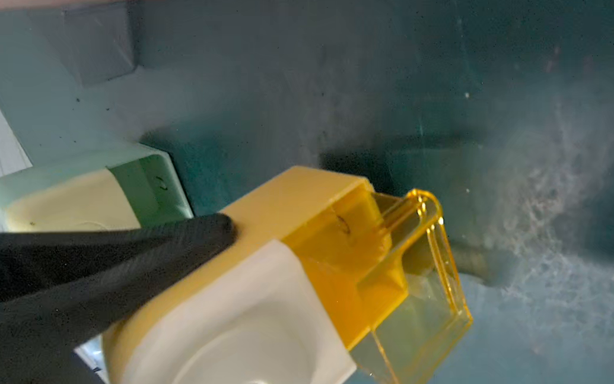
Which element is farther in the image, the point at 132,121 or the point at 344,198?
the point at 132,121

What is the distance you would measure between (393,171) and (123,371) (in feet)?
0.297

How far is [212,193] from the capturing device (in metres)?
0.262

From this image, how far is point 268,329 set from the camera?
103mm

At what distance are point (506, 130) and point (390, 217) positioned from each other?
0.041 m

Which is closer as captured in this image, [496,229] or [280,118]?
[496,229]

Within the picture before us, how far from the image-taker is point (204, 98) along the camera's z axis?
0.221 metres

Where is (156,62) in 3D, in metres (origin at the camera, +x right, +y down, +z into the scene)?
(-0.073, -0.061, 0.245)

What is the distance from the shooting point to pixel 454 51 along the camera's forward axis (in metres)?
0.104

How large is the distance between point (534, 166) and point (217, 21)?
0.141 meters

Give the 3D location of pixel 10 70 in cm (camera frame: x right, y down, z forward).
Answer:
(-27.8, -10.7, 50.4)

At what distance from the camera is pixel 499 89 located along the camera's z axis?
0.319ft

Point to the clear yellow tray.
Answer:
(409, 301)

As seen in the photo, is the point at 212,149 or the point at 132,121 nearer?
the point at 212,149

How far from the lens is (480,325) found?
0.131 m

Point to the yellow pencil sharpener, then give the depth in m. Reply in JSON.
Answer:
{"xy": [225, 352], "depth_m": 0.100}

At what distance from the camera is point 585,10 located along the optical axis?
0.250ft

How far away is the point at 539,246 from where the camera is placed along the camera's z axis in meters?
0.102

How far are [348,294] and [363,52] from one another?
0.070 meters
